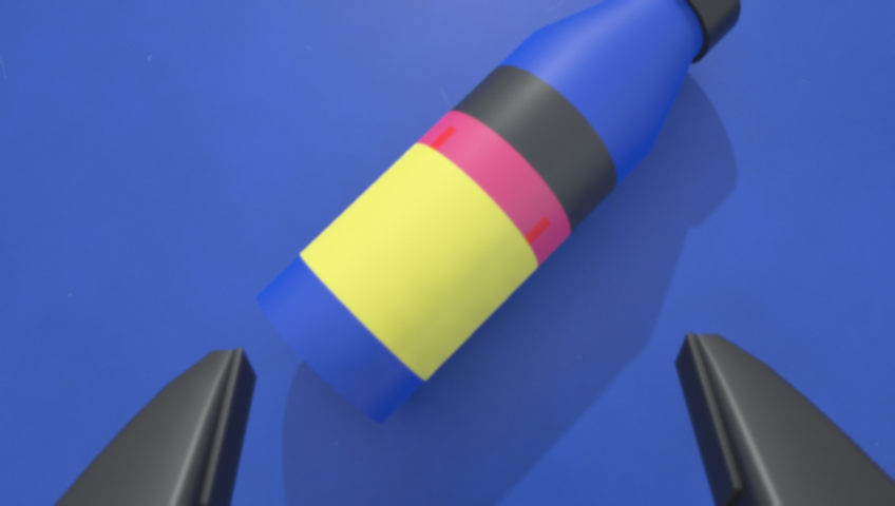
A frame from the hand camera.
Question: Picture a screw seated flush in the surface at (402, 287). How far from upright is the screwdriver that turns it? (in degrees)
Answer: 20

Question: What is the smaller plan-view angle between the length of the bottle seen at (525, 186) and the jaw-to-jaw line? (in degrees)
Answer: 43

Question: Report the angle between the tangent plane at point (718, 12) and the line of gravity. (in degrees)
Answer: 41

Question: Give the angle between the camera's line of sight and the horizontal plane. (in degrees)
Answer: 74

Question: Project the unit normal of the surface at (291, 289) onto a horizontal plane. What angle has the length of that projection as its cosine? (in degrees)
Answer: 59

